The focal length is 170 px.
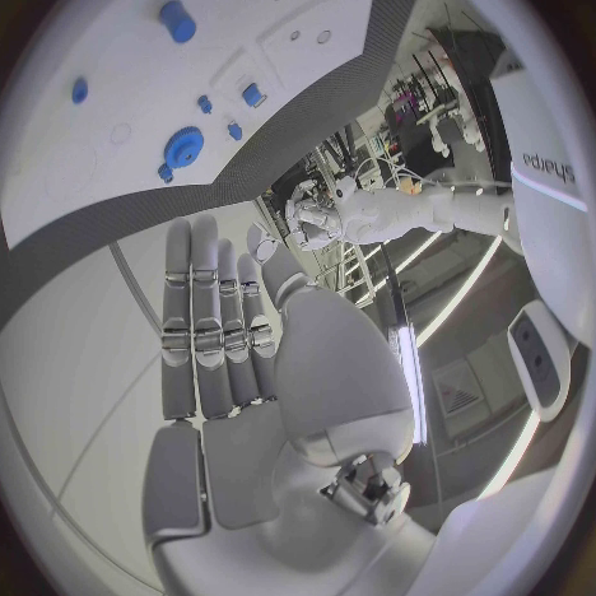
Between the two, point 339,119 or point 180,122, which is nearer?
point 180,122

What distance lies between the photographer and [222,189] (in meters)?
0.443

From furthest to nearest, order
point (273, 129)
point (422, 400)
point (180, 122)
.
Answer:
point (422, 400), point (273, 129), point (180, 122)

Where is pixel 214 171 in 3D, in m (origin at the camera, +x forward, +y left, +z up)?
(0.325, 0.189, 0.233)

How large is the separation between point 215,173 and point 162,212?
0.472 feet

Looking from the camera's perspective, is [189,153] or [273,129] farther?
[273,129]

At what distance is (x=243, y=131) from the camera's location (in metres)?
0.264

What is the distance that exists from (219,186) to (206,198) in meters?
0.046

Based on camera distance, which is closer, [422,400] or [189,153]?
[189,153]

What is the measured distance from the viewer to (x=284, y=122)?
0.324m

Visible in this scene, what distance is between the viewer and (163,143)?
153 millimetres

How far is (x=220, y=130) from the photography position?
21.9 cm

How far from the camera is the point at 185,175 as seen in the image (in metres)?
0.255

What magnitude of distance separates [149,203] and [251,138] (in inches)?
9.33

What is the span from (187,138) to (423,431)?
78.4 cm

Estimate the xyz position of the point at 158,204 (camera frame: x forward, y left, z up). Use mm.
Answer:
(265, 286, 156)

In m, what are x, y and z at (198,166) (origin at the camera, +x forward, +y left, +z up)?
(0.263, 0.192, 0.206)

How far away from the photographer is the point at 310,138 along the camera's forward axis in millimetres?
491

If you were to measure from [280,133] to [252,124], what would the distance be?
0.430ft

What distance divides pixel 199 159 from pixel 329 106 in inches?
13.63

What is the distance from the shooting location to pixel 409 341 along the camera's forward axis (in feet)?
1.877

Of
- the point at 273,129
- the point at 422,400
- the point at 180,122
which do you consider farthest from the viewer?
the point at 422,400

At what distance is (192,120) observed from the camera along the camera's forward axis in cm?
16.0
